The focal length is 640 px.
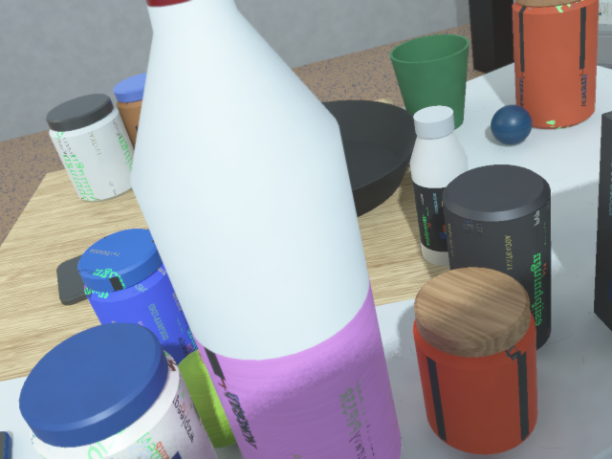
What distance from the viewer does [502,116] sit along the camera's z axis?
66.9cm

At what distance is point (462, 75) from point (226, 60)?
0.54 meters

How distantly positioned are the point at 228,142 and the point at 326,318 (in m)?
0.09

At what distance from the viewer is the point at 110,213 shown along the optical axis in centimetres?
75.6

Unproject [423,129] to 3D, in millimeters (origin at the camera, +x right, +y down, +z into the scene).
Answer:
(89, -76, 484)

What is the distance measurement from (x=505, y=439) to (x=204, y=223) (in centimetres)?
24.1

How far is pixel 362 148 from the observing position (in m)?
0.75

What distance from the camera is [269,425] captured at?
292 mm

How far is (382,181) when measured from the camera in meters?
0.60

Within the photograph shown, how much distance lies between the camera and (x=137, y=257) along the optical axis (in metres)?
0.43

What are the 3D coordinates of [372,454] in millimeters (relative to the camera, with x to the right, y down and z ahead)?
(33, 112, 318)

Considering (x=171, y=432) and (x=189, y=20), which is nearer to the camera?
(x=189, y=20)

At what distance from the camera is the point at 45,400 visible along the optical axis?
11.29 inches

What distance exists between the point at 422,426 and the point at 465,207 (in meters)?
0.14

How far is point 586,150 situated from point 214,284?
524 mm

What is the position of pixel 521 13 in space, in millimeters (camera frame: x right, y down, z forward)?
(220, -220, 649)

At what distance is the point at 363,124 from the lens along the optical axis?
762 mm

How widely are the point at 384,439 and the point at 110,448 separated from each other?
0.13 m

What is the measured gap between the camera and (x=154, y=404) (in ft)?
0.96
